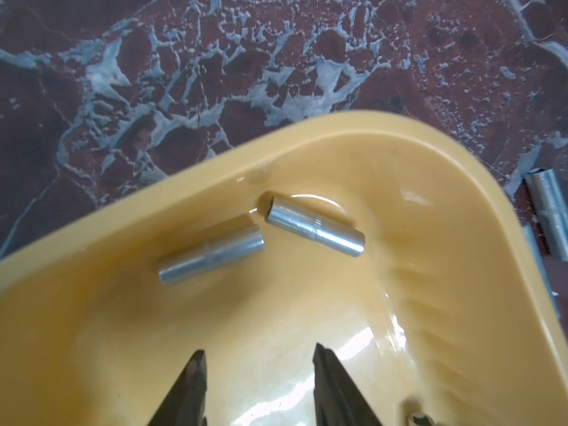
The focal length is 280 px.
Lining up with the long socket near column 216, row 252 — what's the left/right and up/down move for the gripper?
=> left by 1.9 centimetres / up by 1.6 centimetres
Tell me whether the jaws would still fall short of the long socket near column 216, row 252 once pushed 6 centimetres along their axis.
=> nope
